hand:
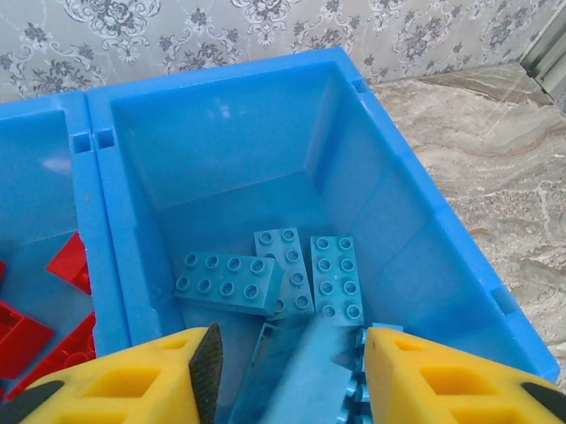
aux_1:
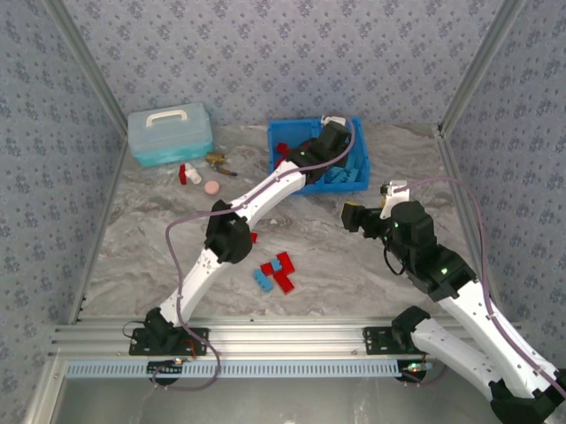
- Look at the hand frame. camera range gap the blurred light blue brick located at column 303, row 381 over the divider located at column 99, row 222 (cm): 5.0
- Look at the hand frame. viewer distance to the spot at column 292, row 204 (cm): 29.2
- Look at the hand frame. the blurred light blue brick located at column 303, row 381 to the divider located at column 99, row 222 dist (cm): 13.7
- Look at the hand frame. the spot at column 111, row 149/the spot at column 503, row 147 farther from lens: spot at column 503, row 147
